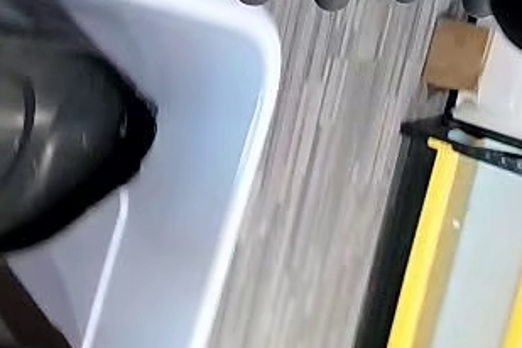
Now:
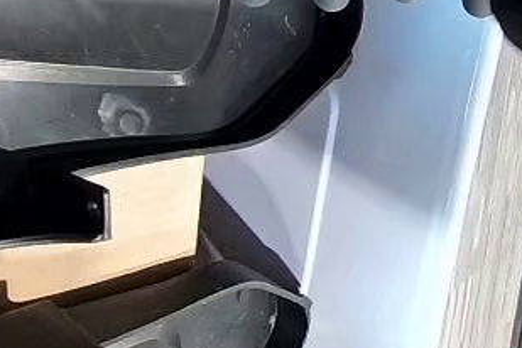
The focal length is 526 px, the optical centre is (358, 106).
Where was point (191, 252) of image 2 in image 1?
out of view
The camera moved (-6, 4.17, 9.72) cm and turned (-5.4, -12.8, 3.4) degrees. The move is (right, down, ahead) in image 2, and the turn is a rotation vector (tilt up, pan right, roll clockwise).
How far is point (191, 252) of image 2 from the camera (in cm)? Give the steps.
In image 1: out of view, so can't triangulate
Depth ≈ 31.6 cm
